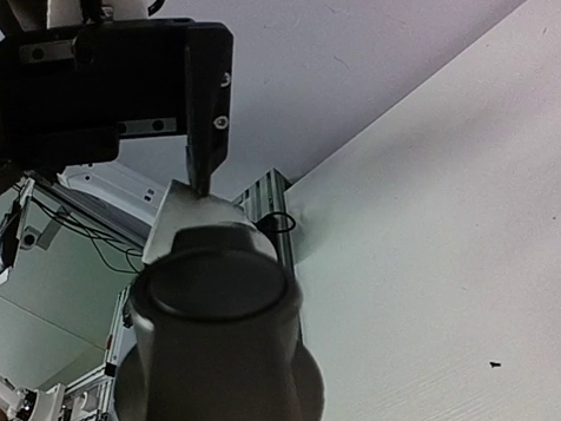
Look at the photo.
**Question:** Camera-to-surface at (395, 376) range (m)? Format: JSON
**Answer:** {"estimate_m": 0.381}

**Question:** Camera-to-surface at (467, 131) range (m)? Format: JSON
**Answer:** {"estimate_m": 0.490}

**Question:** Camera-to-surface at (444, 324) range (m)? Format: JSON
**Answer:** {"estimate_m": 0.376}

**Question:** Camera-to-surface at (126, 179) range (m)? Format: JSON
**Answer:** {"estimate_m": 0.503}

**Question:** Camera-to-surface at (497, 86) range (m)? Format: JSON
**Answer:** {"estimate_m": 0.485}

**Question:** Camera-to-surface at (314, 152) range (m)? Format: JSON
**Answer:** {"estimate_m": 0.711}

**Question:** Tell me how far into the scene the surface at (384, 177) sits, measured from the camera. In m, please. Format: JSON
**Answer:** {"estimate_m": 0.562}

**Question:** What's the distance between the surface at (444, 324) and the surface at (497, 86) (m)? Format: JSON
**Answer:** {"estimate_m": 0.328}

